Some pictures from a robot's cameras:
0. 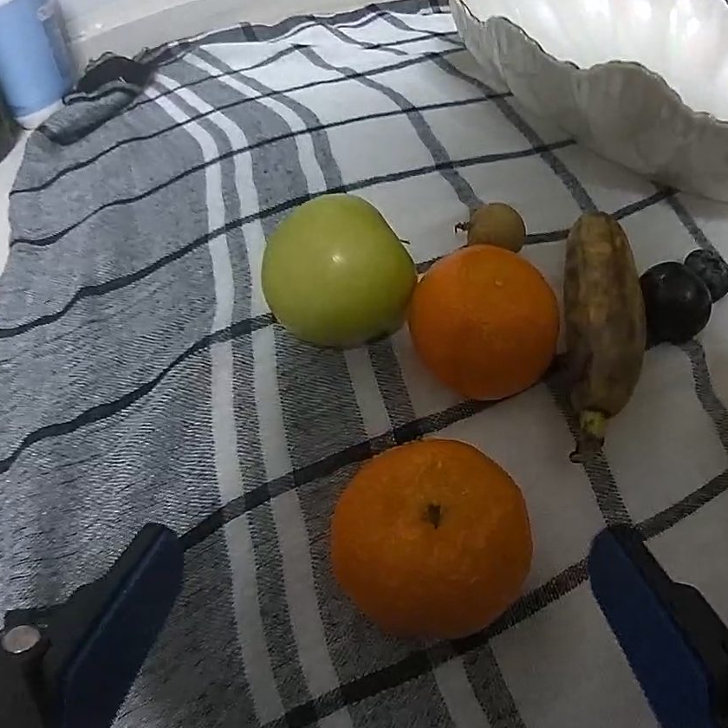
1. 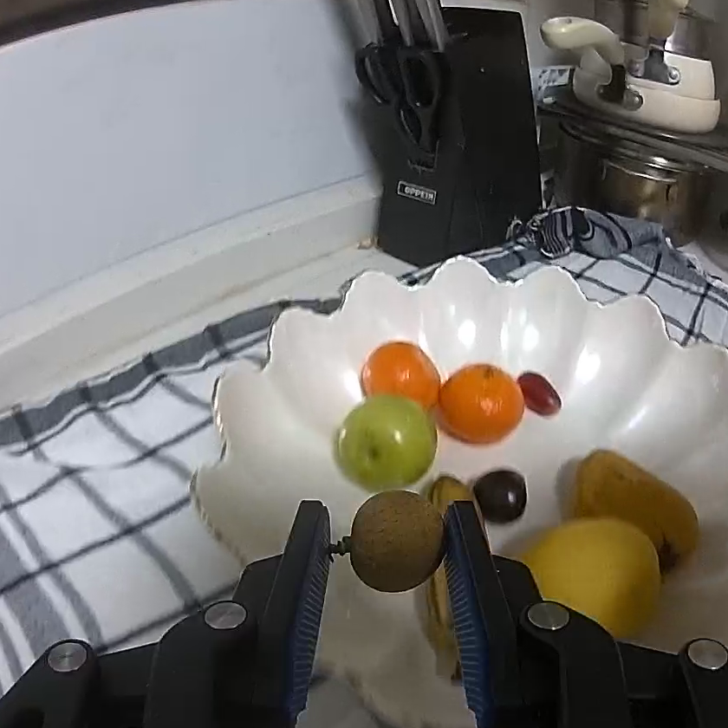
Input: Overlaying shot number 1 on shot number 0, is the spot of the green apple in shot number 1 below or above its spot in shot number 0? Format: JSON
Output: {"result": "below"}
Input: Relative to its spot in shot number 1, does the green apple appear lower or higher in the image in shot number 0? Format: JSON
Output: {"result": "higher"}
